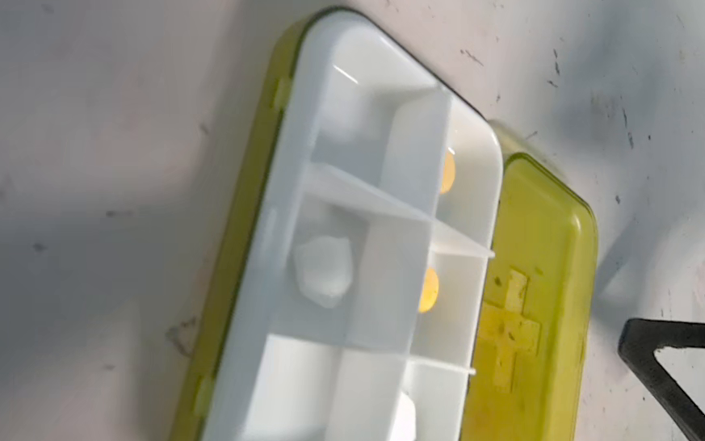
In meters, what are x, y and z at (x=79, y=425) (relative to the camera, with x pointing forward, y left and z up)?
(0.093, 0.040, -0.029)

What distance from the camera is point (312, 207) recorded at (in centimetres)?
11.7

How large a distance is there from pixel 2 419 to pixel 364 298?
0.208ft

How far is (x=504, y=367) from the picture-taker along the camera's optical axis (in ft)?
0.522

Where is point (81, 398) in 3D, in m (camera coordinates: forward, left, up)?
(0.093, 0.040, -0.025)

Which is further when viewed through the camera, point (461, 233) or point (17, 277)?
point (461, 233)

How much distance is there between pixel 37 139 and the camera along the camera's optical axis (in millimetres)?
89

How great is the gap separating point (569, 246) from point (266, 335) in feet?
0.381

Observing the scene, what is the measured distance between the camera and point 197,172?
4.10 inches

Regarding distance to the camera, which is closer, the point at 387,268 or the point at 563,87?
the point at 387,268

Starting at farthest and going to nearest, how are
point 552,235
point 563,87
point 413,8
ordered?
point 563,87 → point 552,235 → point 413,8

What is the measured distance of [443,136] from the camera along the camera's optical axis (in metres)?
0.121

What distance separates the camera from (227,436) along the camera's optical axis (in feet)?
0.323

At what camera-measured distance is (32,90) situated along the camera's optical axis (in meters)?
0.088

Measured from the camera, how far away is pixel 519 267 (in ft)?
0.534

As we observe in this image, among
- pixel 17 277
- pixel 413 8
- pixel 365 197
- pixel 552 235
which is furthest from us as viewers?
pixel 552 235

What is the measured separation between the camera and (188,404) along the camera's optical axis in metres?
0.104

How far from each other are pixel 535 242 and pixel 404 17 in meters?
0.077

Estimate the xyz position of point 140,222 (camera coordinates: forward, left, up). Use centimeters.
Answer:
(9.8, 3.3, 0.0)

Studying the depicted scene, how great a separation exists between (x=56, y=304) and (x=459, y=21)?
0.116 m

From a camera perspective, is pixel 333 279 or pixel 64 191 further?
pixel 333 279

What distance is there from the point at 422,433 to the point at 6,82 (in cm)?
9.9

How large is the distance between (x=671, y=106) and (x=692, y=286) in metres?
0.116
